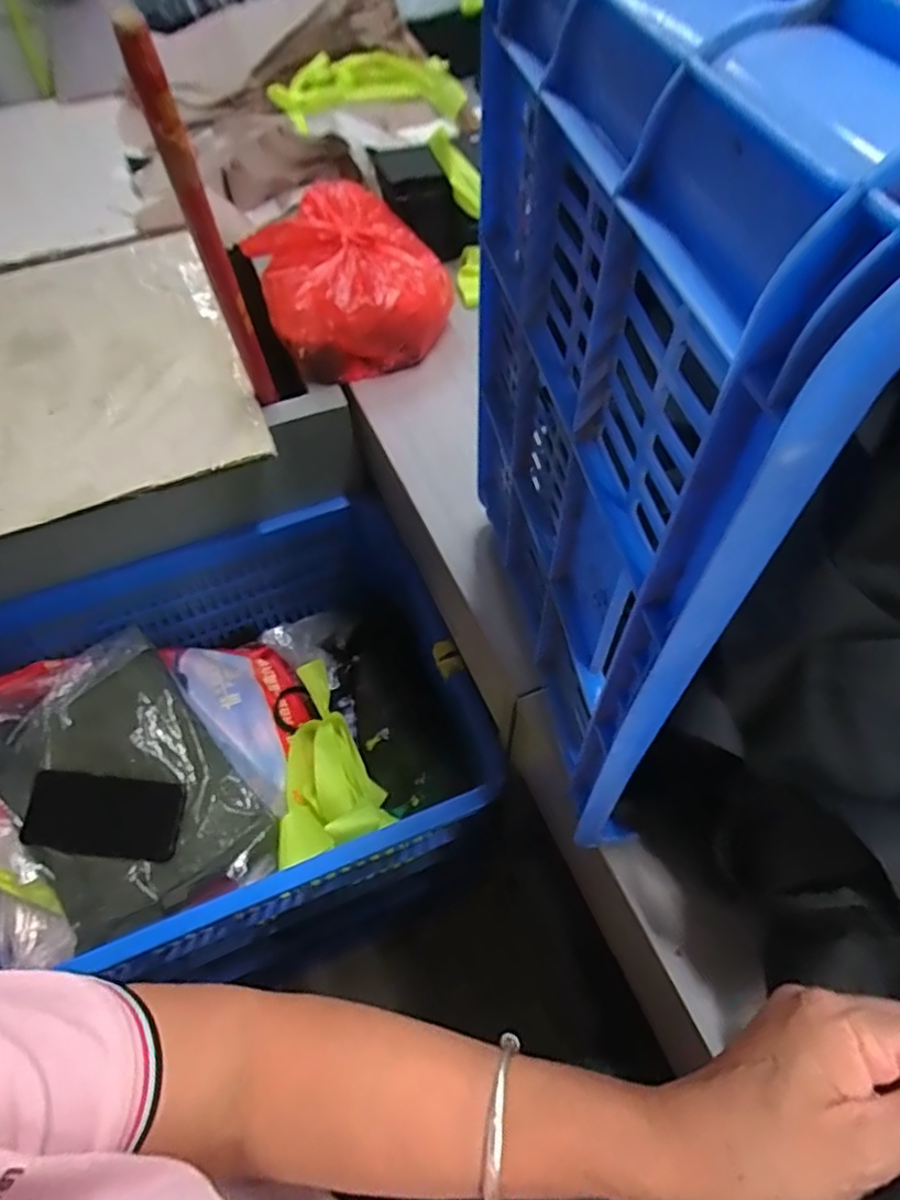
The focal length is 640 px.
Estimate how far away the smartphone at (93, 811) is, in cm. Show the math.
Edge pixels: (26, 809), (181, 827)
True size parallel to the image plane ≈ 17.0 cm
Size in the image = √((181 − 26)² + (827 − 809)²) = 156 px
Depth = focal length × true size ÷ size in the image = 640 × 17.0 ÷ 156 = 69.7 cm
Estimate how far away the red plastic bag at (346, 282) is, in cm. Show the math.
Edge pixels: (299, 201), (426, 357)
True size parallel to the image plane ≈ 22.6 cm
Size in the image = √((426 − 299)² + (357 − 201)²) = 201 px
Depth = focal length × true size ÷ size in the image = 640 × 22.6 ÷ 201 = 72.0 cm
